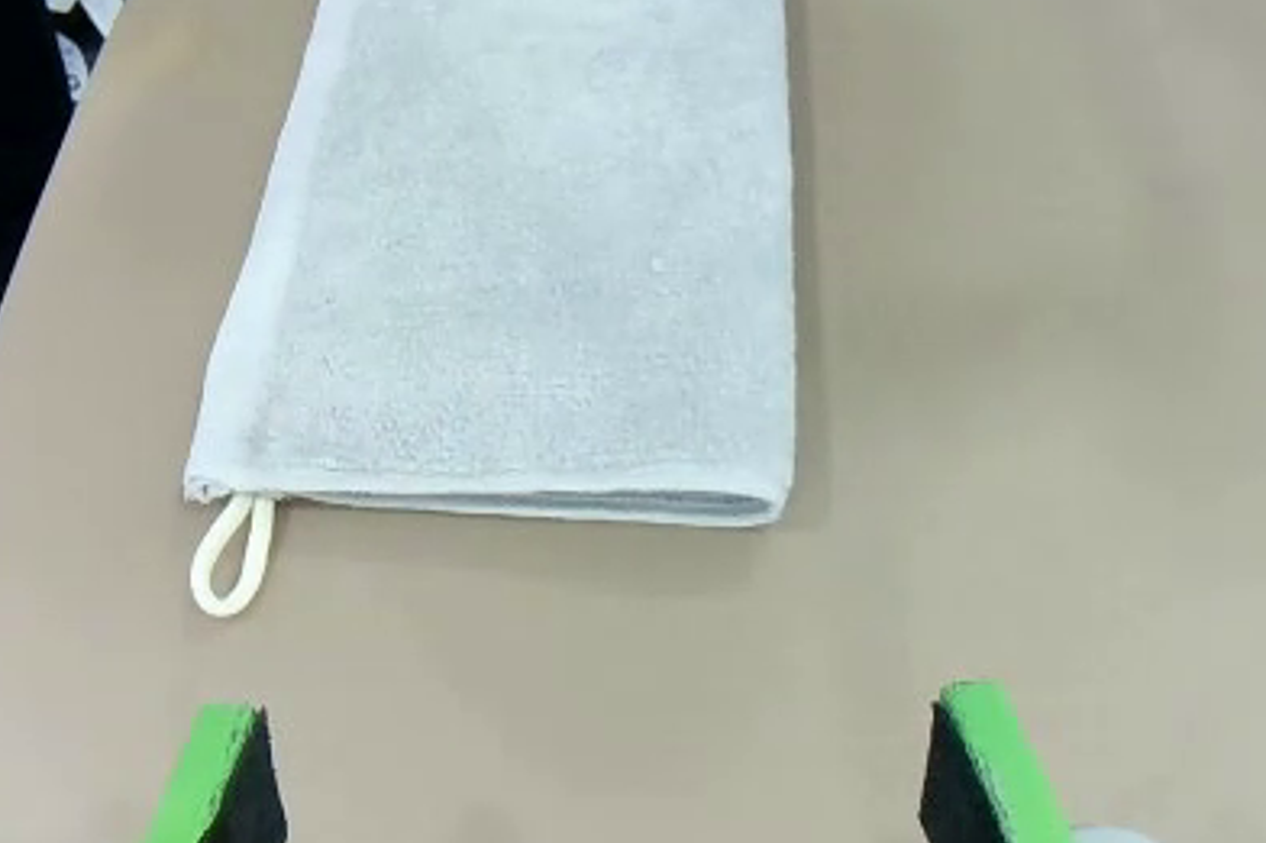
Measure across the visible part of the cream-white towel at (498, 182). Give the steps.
Physical size ≈ 17.8 cm
Opposite edges: (265, 190), (791, 172)
Size in the image = sqrt((791 - 265)^2 + (190 - 172)^2) = 526 px
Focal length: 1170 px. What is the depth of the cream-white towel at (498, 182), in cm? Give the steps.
Depth = focal length * physical size / size in the image = 1170 * 17.8 / 526 = 39.6 cm
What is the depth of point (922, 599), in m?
0.315
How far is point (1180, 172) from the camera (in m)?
0.383
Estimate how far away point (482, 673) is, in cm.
30.9
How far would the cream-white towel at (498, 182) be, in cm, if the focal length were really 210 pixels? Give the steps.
Depth = focal length * physical size / size in the image = 210 * 17.8 / 526 = 7.1 cm
